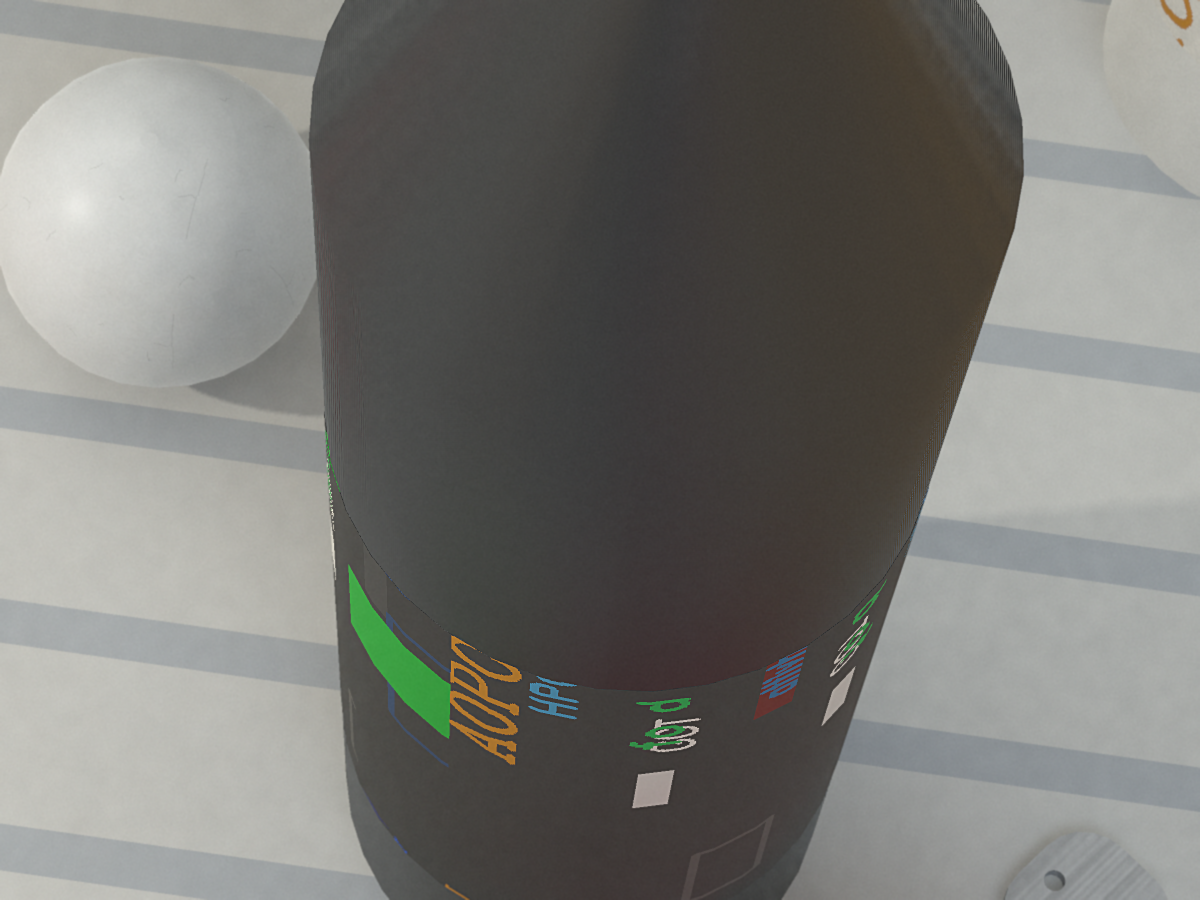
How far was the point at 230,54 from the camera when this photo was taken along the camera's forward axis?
68.5 cm

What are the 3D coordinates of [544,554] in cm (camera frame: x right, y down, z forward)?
(-0.7, 1.3, 42.8)

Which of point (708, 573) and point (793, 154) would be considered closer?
point (793, 154)

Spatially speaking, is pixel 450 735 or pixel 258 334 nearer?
pixel 450 735

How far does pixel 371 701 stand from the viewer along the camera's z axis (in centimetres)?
52.8

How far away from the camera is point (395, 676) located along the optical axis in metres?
0.503

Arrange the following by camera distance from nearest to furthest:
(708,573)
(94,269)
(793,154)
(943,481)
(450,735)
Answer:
1. (793,154)
2. (708,573)
3. (450,735)
4. (94,269)
5. (943,481)

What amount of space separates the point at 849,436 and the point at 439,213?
57 mm

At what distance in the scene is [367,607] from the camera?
0.493 metres

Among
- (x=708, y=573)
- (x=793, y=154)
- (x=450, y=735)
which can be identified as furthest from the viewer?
(x=450, y=735)

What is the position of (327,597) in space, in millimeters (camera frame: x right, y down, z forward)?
(-51, 28, 636)

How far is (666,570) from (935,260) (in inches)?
2.27

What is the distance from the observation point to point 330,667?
0.630 metres

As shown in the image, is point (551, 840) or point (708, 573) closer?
point (708, 573)

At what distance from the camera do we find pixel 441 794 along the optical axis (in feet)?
1.740

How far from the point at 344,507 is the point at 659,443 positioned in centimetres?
9.2

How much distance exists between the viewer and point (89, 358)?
2.037 ft

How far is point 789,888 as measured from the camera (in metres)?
0.616

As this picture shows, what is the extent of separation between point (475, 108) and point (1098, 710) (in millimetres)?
290

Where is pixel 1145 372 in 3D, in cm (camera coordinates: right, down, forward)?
(10.8, -1.5, 66.5)

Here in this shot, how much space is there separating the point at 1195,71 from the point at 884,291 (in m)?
0.278

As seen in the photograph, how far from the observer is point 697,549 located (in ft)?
1.383
